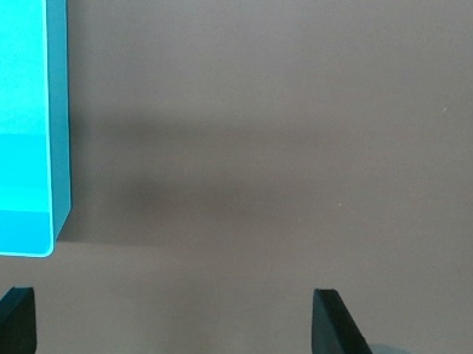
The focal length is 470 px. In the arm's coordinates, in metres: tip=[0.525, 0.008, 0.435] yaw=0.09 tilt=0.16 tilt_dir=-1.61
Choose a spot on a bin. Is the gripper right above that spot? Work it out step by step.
Bin: at (57, 103)
Spot straight below the gripper: (204, 85)
Offset right in the picture ≈ -0.169 m
Offset up in the picture ≈ -0.007 m
Picture right, in the arm's axes = (cos(yaw), sin(yaw)) = (cos(0.09), sin(0.09)) = (0.996, 0.090)
Picture up, in the arm's axes = (-sin(yaw), cos(yaw)) = (-0.090, 0.996)
Move = offset right × picture right + offset up × picture up = -0.169 × (0.996, 0.090) + (-0.007) × (-0.090, 0.996) = (-0.168, -0.022) m
Target = tip + move = (0.525, 0.008) + (-0.168, -0.022) = (0.357, -0.014) m
Distance to move = √((-0.168)² + (-0.022)²) = 0.169 m
Lined up (within 0.02 m)? 0.169 ≥ 0.02, so no
